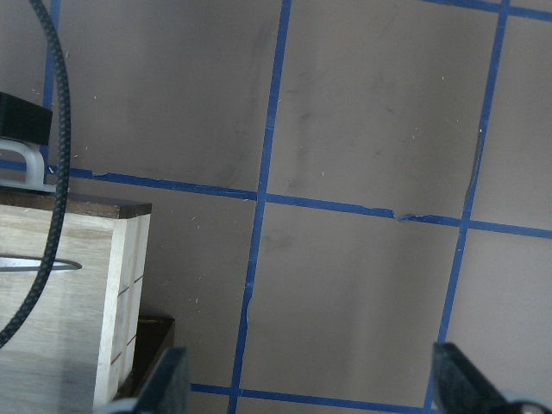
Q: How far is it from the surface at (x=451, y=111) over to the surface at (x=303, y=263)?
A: Approximately 23.8 cm
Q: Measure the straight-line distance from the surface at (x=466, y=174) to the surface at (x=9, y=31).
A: Approximately 52.3 cm
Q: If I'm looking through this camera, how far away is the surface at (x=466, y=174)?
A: Approximately 45.6 cm
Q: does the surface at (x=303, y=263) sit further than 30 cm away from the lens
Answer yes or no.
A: Yes
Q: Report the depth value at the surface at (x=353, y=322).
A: Approximately 47.5 cm
